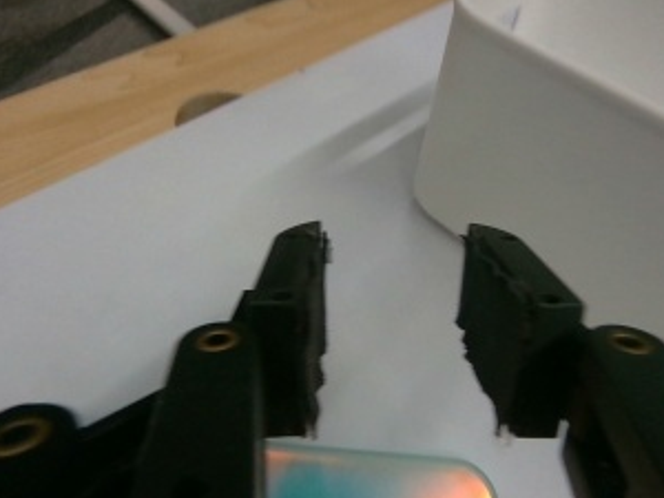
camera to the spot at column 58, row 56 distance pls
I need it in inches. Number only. 51.2
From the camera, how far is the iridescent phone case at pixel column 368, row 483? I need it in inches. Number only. 5.8
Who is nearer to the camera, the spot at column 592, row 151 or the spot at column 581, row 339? spot at column 581, row 339
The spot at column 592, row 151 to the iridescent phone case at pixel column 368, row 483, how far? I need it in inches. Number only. 4.7
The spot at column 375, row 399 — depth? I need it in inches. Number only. 6.5
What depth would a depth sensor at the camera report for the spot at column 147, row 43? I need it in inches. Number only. 54.2
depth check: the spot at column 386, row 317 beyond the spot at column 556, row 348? Yes.
